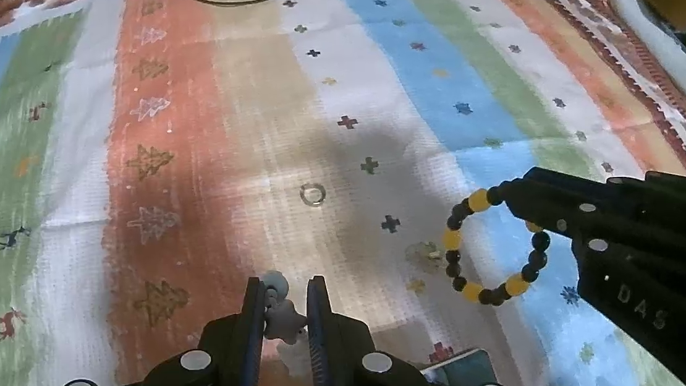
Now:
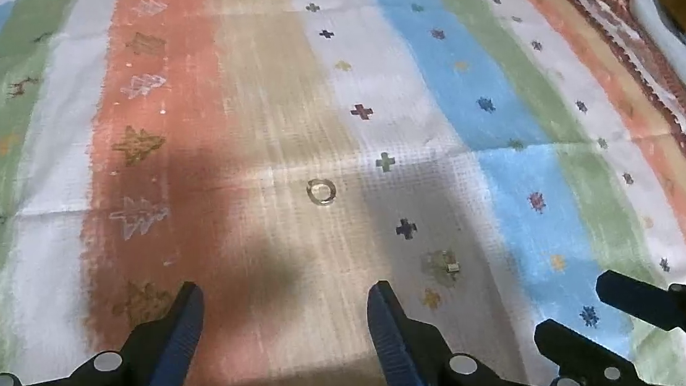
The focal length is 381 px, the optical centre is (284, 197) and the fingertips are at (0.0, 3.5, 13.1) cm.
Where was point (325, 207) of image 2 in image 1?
[317, 208]
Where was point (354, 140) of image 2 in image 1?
[340, 148]
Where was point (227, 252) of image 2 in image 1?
[231, 251]
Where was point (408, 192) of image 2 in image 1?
[391, 192]
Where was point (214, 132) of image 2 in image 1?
[216, 147]
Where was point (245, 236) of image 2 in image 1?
[247, 237]
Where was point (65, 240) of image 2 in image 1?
[87, 247]
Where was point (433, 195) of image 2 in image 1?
[415, 193]
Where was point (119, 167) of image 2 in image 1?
[133, 182]
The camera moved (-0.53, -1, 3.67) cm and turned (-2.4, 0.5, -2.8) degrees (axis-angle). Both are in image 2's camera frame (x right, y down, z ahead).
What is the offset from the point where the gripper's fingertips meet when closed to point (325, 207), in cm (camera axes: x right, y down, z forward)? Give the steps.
Same point in image 1: (317, 208)
Lens distortion: small
With the camera's turn undone = (317, 208) rotated by (2.4, -0.5, 2.8) degrees = (313, 194)
Disparity in y = 194 - 207 = -13 px
Pixels from centre = 194 - 197 = -3 px
Depth = (focal length · move down - pixels from centre · move ahead) / disparity = (381 · (-1) - (-3) · 3.67) / (-13) = (-381 - (-11.01)) / (-13) = -369.99 / (-13) = 28.5 cm
Right of the camera = (x - centre x) · depth / focal length = (325 - 284) · 28.5 / 381 = 3.1 cm
Down from the camera = (y - centre y) · depth / focal length = (207 - 197) · 28.5 / 381 = 0.7 cm
Offset = (right, down, depth) - fingertips = (3.1, 0.7, 28.5) - (0.0, 3.5, 13.1) = (3.1, -2.8, 15.4) cm
Is that point where the fingertips would close? no
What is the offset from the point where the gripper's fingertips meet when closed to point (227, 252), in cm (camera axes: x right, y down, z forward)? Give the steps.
Same point in image 1: (231, 251)
Lens distortion: small
With the camera's turn undone = (231, 251) rotated by (2.4, -0.5, 2.8) degrees = (226, 232)
Disparity in y = 232 - 252 = -20 px
Pixels from centre = 232 - 197 = 35 px
Depth = (focal length · move down - pixels from centre · move ahead) / disparity = (381 · (-1) - 35 · 3.67) / (-20) = (-381 - 128.45) / (-20) = -509.45 / (-20) = 25.5 cm
Right of the camera = (x - centre x) · depth / focal length = (227 - 284) · 25.5 / 381 = -3.8 cm
Down from the camera = (y - centre y) · depth / focal length = (252 - 197) · 25.5 / 381 = 3.7 cm
Offset = (right, down, depth) - fingertips = (-3.8, 3.7, 25.5) - (0.0, 3.5, 13.1) = (-3.8, 0.2, 12.4) cm
Is that point where the fingertips would close? no
